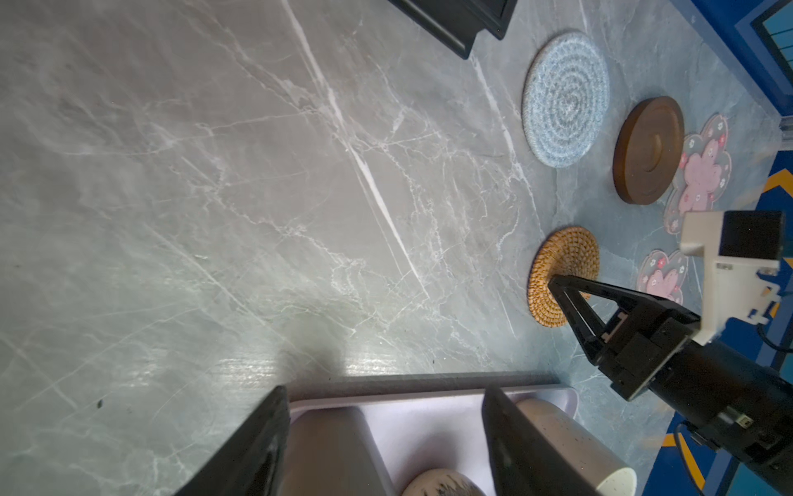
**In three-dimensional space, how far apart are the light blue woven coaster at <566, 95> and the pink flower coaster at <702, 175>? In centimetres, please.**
approximately 29.4 centimetres

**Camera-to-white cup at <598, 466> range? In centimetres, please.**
approximately 24.1 centimetres

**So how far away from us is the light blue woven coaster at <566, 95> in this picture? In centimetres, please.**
approximately 25.0 centimetres

